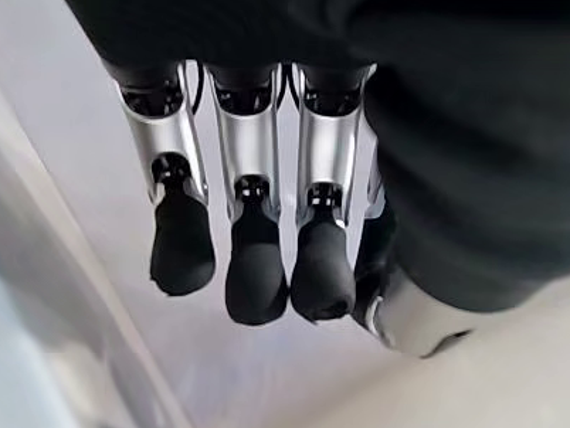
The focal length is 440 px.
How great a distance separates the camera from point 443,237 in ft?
0.256

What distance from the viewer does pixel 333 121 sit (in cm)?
12.2

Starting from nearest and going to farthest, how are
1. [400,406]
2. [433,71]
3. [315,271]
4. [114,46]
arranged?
[433,71] < [114,46] < [315,271] < [400,406]

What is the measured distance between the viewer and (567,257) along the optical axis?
0.072 meters

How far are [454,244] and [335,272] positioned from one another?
0.044m

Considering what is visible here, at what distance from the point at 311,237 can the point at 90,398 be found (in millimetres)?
68

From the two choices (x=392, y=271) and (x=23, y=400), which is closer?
(x=23, y=400)

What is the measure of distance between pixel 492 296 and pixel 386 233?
0.033m

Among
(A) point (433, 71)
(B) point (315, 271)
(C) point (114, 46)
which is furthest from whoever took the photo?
(B) point (315, 271)

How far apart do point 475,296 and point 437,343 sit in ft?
0.088

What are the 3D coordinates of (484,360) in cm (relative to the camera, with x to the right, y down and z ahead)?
(8.3, 6.2, 17.9)

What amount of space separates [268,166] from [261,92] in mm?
22

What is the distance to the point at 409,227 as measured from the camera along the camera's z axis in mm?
83

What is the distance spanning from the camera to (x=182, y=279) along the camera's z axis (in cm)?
11.3

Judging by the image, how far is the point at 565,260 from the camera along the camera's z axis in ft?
0.238

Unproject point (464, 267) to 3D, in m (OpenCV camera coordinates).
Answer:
(0.033, 0.010, 0.081)

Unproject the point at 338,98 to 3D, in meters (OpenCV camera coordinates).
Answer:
(0.013, -0.029, 0.117)

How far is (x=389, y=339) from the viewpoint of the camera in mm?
115

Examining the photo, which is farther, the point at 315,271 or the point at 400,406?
the point at 400,406

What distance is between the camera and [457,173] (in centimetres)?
6.8

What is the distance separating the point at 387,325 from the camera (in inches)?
4.40

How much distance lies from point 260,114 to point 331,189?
0.029m
